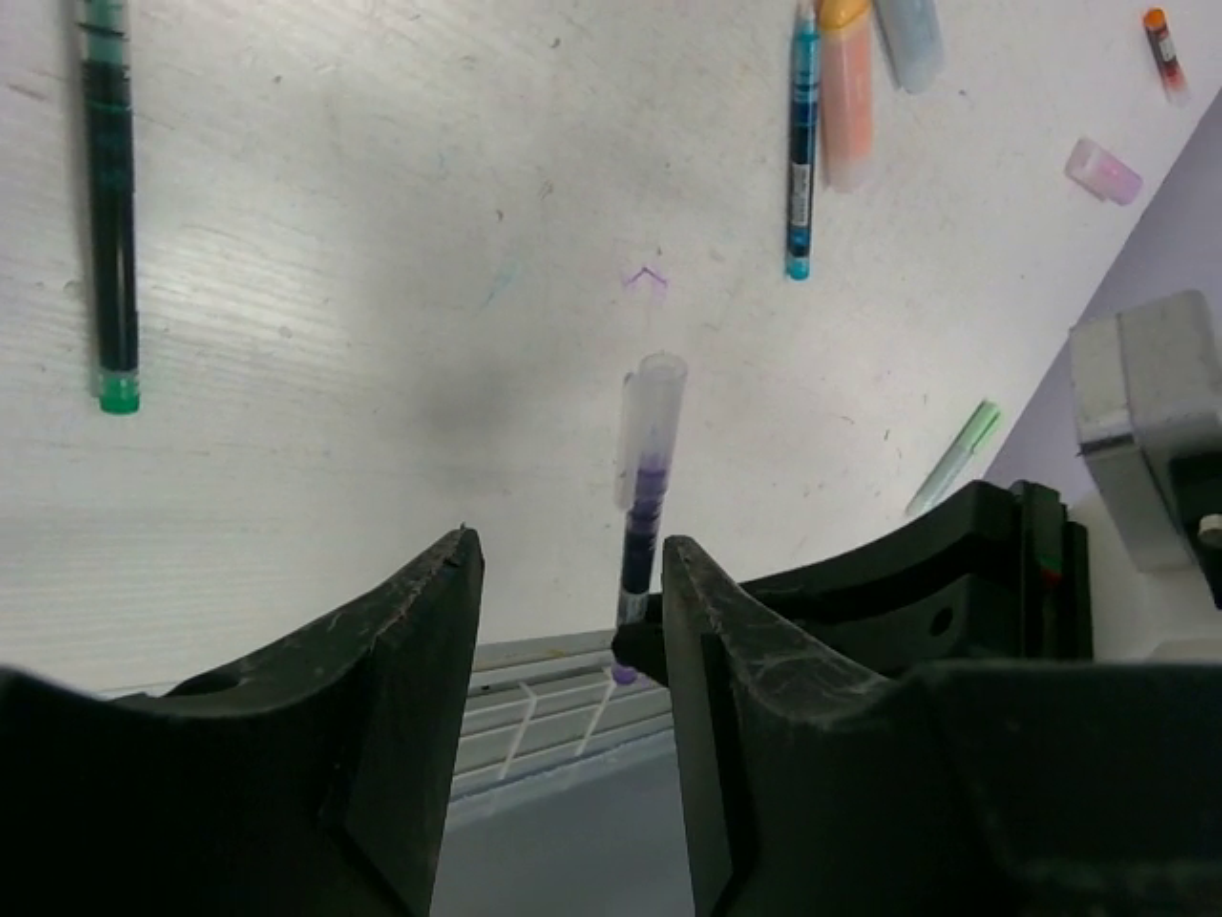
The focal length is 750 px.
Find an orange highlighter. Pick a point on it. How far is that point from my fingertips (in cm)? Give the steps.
Where the fingertips would meet: at (569, 550), depth ~ 14.9 cm
Orange highlighter: at (846, 100), depth ~ 31.7 cm
Forward = object depth - fingertip depth = 31.7 - 14.9 = 16.8 cm
Right of the fingertips ~ 11.2 cm
Down from the fingertips ~ -17.3 cm
Total distance = sqrt(forward**2 + right**2 + down**2) = sqrt(16.8**2 + 11.2**2 + (-17.3)**2) = 26.6 cm
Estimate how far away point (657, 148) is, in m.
0.28
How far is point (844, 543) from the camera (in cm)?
60.4
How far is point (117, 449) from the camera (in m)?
0.21
